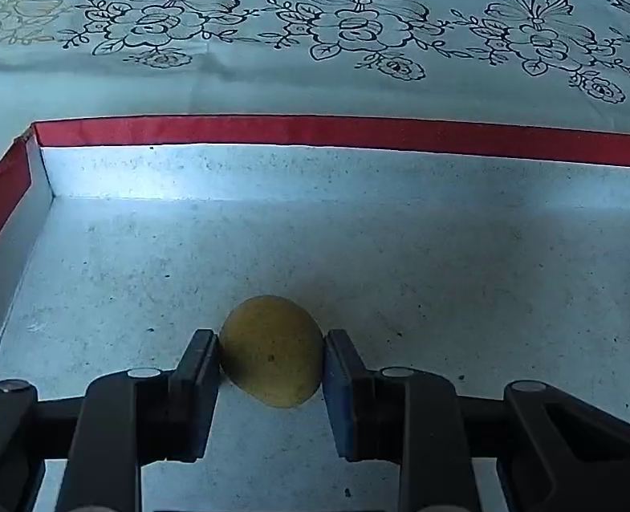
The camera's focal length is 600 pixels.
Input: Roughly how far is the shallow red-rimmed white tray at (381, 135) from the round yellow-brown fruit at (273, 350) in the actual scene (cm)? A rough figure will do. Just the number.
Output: 10
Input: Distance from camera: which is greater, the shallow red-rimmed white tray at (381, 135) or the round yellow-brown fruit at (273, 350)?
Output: shallow red-rimmed white tray
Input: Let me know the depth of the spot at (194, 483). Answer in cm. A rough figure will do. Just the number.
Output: 15
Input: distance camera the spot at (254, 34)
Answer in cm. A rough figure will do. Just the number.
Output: 32
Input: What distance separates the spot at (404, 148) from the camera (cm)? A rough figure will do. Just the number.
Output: 21
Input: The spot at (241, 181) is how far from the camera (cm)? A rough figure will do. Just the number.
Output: 22
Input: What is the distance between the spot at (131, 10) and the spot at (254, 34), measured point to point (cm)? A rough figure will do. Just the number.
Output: 9
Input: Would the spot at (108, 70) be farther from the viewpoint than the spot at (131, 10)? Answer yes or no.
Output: no
